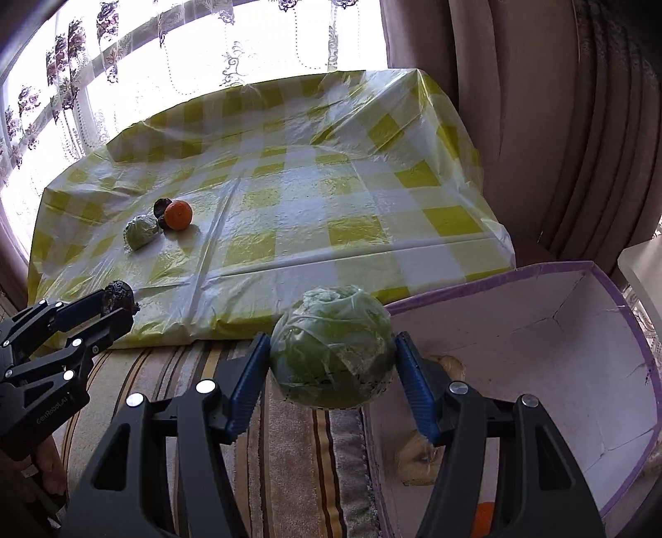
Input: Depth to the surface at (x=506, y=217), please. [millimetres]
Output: Depth: 615 millimetres.
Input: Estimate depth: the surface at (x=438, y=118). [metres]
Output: Around 0.282 metres.
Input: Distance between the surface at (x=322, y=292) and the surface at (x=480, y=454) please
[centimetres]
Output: About 8.9 centimetres apart.
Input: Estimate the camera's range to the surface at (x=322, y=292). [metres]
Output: I'd estimate 0.113 metres.
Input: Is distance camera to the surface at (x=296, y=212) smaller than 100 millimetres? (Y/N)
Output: N
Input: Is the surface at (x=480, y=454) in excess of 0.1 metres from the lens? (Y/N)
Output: N
